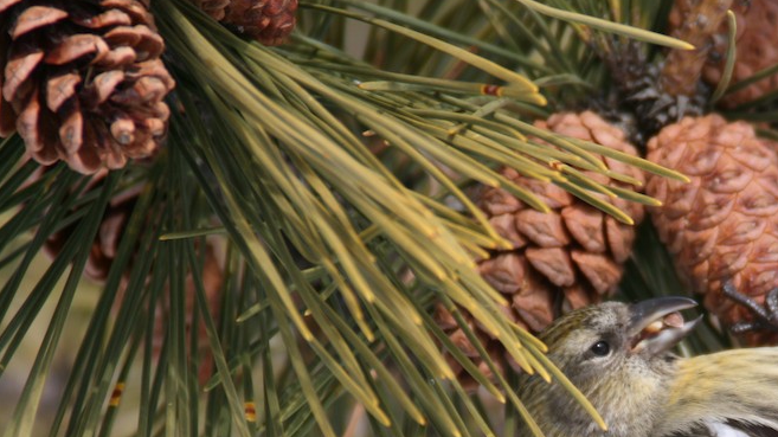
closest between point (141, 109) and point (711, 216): Point (141, 109).
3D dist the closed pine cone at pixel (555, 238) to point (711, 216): 3.1 cm.
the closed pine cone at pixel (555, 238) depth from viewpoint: 35.7 cm.
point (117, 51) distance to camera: 30.9 cm.
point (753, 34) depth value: 38.4 cm.
